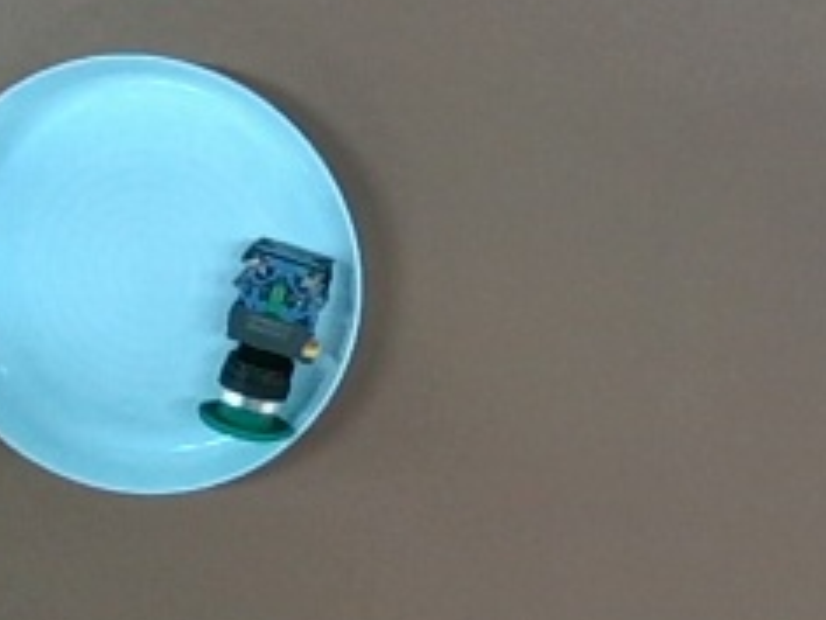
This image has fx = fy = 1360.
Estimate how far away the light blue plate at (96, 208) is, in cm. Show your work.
Actual span ≈ 18.3 cm
Edges: (140, 57), (140, 492)
Span in the image = 492 - 57 = 435 px
Depth = focal length × actual span / span in the image = 1360 × 18.3 / 435 = 57.2 cm
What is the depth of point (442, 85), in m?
0.56
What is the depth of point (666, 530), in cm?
58.6
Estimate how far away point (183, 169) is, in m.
0.56
